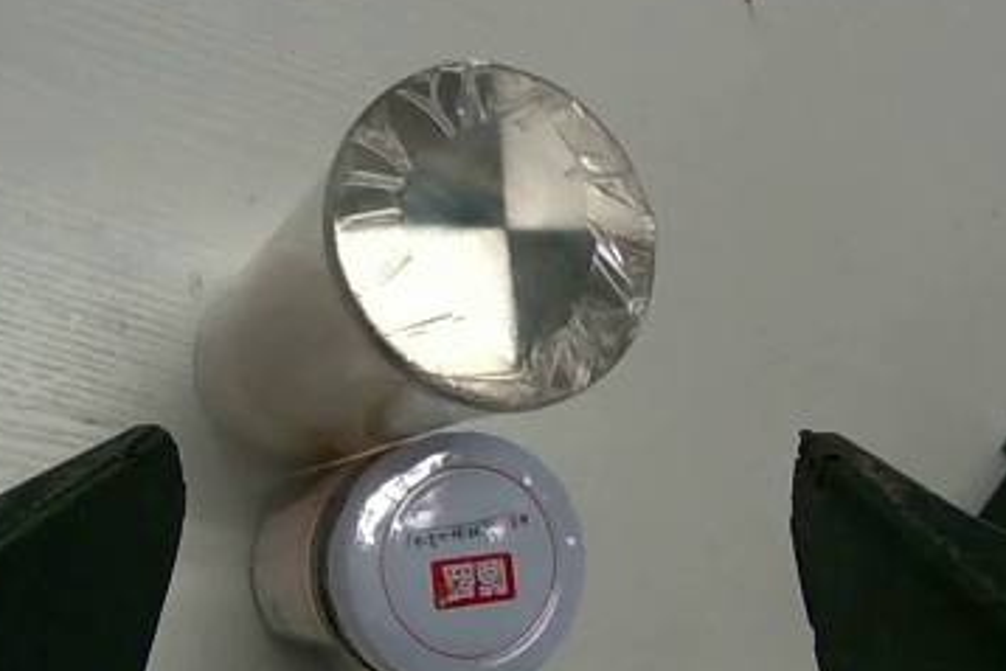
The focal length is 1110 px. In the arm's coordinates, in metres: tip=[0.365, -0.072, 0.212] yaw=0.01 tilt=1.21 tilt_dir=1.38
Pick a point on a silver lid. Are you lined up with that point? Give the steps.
Silver lid: at (490, 223)
Where the gripper would land, going straight down: (185, 555)
Error right in the image: about 0.022 m
Error up in the image: about 0.053 m
Image right, in the arm's axes = (cos(yaw), sin(yaw)) = (cos(0.01), sin(0.01)) = (1.000, 0.010)
Image up, in the arm's axes = (-sin(yaw), cos(yaw)) = (-0.010, 1.000)
Move = error right * image right + error up * image up = 0.022 * (1.000, 0.010) + 0.053 * (-0.010, 1.000) = (0.021, 0.053) m
Target = tip + move = (0.365, -0.072) + (0.021, 0.053) = (0.386, -0.019) m
Length of the move = sqrt(0.021^2 + 0.053^2) = 0.057 m
Lined up (within 0.02 m)? 0.057 >= 0.02, so no
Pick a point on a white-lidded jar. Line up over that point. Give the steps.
White-lidded jar: at (425, 560)
Where the gripper would land, going straight down: (185, 555)
Error right in the image: about 0.035 m
Error up in the image: about -0.005 m
Image right, in the arm's axes = (cos(yaw), sin(yaw)) = (cos(0.01), sin(0.01)) = (1.000, 0.010)
Image up, in the arm's axes = (-sin(yaw), cos(yaw)) = (-0.010, 1.000)
Move = error right * image right + error up * image up = 0.035 * (1.000, 0.010) + (-0.005) * (-0.010, 1.000) = (0.035, -0.005) m
Target = tip + move = (0.365, -0.072) + (0.035, -0.005) = (0.400, -0.077) m
Length of the move = sqrt(0.035^2 + (-0.005)^2) = 0.035 m
Lined up before the move (within 0.02 m)? 0.035 >= 0.02, so no
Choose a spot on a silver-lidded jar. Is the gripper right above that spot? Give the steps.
Silver-lidded jar: at (465, 270)
Where the gripper would land, going straight down: (185, 555)
Error right in the image: about 0.016 m
Error up in the image: about 0.043 m
Image right, in the arm's axes = (cos(yaw), sin(yaw)) = (cos(0.01), sin(0.01)) = (1.000, 0.010)
Image up, in the arm's axes = (-sin(yaw), cos(yaw)) = (-0.010, 1.000)
Move = error right * image right + error up * image up = 0.016 * (1.000, 0.010) + 0.043 * (-0.010, 1.000) = (0.016, 0.043) m
Target = tip + move = (0.365, -0.072) + (0.016, 0.043) = (0.381, -0.029) m
Length of the move = sqrt(0.016^2 + 0.043^2) = 0.046 m
Lined up (within 0.02 m)? 0.046 >= 0.02, so no
